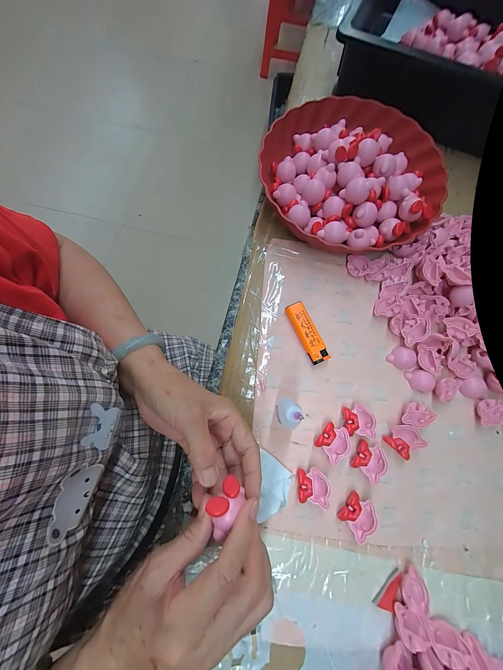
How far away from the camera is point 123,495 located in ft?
0.817

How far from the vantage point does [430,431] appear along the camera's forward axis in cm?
29.1

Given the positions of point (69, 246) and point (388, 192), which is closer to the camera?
point (69, 246)

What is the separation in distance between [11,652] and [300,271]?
1.285 ft

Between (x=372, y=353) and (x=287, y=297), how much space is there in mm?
130

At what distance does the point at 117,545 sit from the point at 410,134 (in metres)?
0.637

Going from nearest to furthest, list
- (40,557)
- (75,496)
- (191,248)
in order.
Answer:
(40,557) < (75,496) < (191,248)

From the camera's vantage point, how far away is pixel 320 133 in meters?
0.350

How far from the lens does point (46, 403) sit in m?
0.156

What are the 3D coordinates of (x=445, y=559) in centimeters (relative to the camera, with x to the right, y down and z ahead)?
(20.1, 23.3, 25.6)

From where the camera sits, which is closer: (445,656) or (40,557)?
(40,557)

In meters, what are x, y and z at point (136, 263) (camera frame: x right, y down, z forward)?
(-0.635, -0.393, 1.358)

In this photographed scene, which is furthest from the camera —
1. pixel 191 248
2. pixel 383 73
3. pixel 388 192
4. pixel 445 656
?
pixel 191 248

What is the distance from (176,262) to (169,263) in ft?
0.127

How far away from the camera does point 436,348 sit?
300 mm

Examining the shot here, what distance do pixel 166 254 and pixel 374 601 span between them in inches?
54.89

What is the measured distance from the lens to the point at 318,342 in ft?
0.987

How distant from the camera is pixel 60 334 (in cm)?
18.8

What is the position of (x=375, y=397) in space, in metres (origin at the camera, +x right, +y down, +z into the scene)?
(0.150, 0.076, 0.300)

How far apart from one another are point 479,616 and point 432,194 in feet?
1.585

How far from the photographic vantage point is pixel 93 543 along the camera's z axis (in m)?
0.228

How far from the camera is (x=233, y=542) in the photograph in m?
0.173

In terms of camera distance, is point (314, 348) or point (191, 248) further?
point (191, 248)
